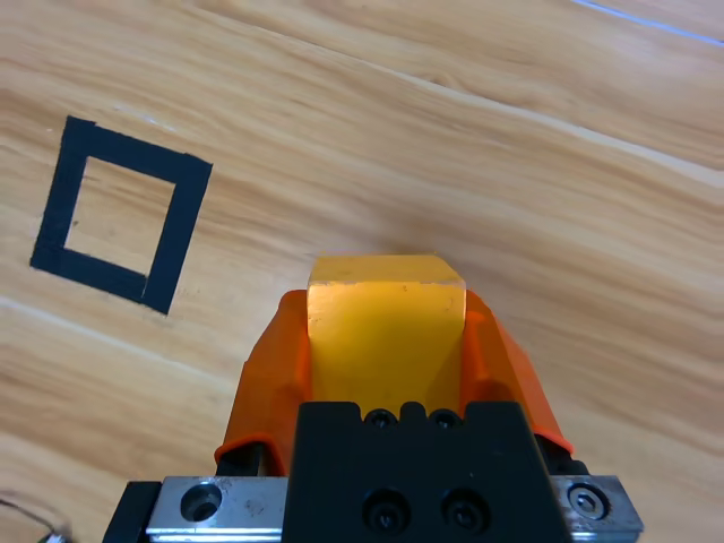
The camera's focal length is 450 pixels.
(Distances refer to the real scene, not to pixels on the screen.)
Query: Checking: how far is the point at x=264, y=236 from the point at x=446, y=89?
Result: 14.1 cm
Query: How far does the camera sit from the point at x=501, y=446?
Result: 7.5 cm
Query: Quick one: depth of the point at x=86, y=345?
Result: 29.6 cm
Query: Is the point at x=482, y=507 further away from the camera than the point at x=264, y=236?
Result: No
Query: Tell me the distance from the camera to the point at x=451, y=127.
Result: 26.2 cm
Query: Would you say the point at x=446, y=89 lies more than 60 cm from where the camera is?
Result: No
